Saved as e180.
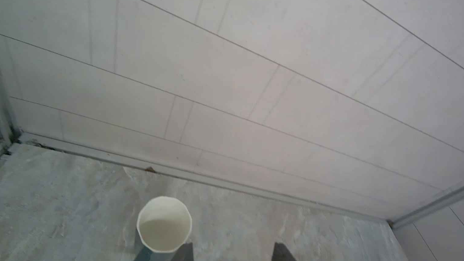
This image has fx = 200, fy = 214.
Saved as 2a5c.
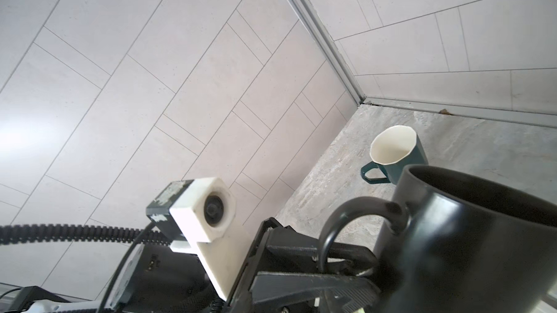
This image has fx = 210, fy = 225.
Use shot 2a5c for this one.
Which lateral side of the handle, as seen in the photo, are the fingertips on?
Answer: left
